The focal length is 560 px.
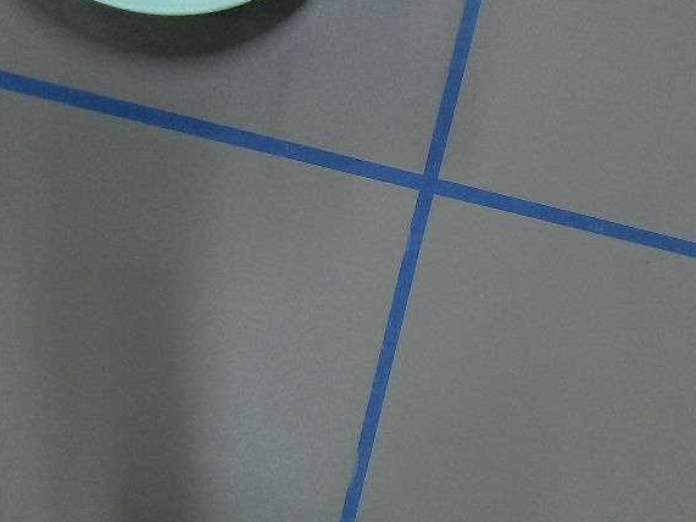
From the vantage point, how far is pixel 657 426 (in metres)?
0.406

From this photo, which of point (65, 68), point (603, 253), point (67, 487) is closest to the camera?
point (65, 68)

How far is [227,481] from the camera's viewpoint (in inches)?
14.42

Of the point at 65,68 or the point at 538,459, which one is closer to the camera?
the point at 65,68

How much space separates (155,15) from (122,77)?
4.1 cm

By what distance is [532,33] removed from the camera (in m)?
0.364

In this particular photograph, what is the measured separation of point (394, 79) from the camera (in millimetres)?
355

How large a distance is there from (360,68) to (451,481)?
11.10 inches

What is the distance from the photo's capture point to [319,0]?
34.4cm

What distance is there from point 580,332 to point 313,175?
0.213 meters

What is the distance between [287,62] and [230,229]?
10.8 cm

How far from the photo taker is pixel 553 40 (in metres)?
0.367

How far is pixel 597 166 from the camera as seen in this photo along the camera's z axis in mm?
380

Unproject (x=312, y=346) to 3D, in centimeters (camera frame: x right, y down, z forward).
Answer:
(-2.3, 5.6, 36.5)

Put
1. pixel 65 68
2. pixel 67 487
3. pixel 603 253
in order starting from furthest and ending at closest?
pixel 603 253, pixel 67 487, pixel 65 68

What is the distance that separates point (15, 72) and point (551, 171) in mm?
336

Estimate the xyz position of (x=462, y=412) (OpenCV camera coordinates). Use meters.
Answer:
(0.078, 0.104, 0.384)

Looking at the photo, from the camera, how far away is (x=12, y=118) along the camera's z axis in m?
0.327

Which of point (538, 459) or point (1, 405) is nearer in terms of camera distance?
point (1, 405)

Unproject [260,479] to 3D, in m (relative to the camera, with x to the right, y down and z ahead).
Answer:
(-0.058, 0.145, 0.369)

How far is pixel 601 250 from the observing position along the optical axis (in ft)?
1.267

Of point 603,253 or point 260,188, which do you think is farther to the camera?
point 603,253

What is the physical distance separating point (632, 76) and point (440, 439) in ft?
0.905
